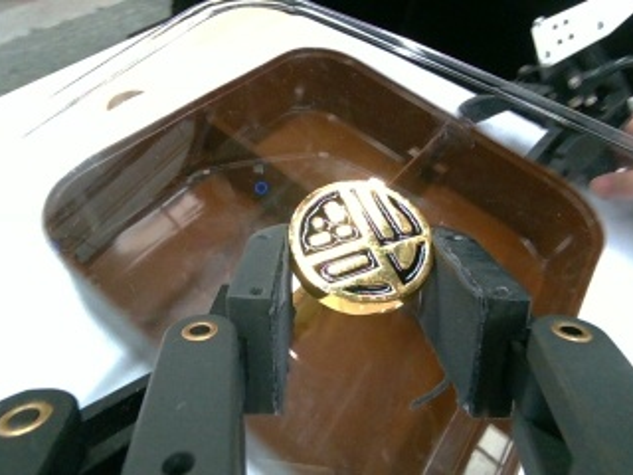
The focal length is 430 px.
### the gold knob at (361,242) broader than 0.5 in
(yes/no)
yes

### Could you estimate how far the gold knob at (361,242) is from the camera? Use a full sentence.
The gold knob at (361,242) appears at a camera distance of 9.7 cm.

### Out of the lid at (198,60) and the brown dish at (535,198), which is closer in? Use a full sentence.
Of the brown dish at (535,198) and the lid at (198,60), the one nearer the lens is the brown dish.

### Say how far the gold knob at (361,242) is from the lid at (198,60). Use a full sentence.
The gold knob at (361,242) and the lid at (198,60) sit about 36.9 cm from each other.

